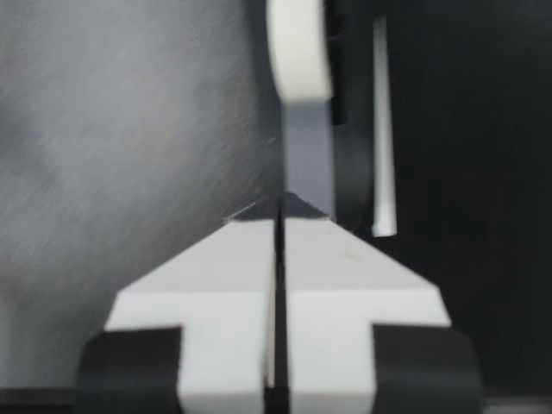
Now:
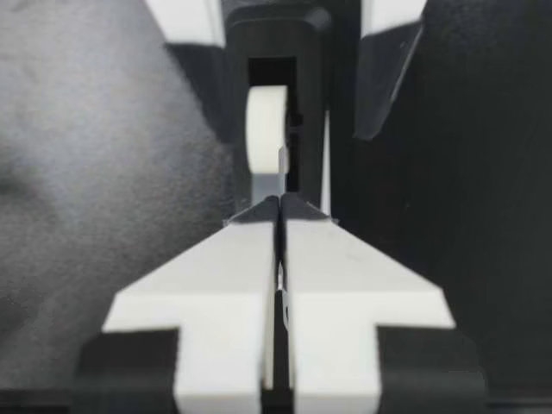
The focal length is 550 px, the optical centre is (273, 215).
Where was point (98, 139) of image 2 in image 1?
[102, 84]
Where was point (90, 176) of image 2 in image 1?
[94, 130]
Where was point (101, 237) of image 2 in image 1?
[110, 205]
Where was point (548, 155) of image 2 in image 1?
out of view
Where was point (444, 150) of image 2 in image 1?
out of view
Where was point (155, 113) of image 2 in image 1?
[166, 46]
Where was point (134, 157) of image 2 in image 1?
[144, 103]
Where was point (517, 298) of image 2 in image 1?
out of view
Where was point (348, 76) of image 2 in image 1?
out of view
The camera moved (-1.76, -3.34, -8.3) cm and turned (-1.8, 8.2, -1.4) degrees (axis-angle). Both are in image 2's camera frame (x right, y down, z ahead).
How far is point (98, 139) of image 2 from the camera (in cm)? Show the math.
Match in image 1: (102, 84)
Lens distortion: small
With the camera's turn undone = (102, 84) rotated by (1.8, -8.2, 1.4) degrees = (13, 52)
Disparity in y = 52 - 139 = -87 px
Pixels from centre = 52 - 215 = -163 px
Depth = (focal length * move down - pixels from centre * move ahead) / disparity = (550 * (-3.34) - (-163) * (-8.3)) / (-87) = (-1837 - 1352.9) / (-87) = -3189.9 / (-87) = 36.7 cm
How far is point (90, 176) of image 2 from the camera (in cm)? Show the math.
Match in image 1: (94, 130)
Lens distortion: small
With the camera's turn undone = (94, 130) rotated by (1.8, -8.2, 1.4) degrees = (3, 101)
Disparity in x = 3 - 90 = -87 px
Pixels from centre = 3 - 273 = -270 px
Depth = (focal length * move right - pixels from centre * move ahead) / disparity = (550 * (-1.76) - (-270) * (-8.3)) / (-87) = (-968 - 2241) / (-87) = -3209 / (-87) = 36.9 cm
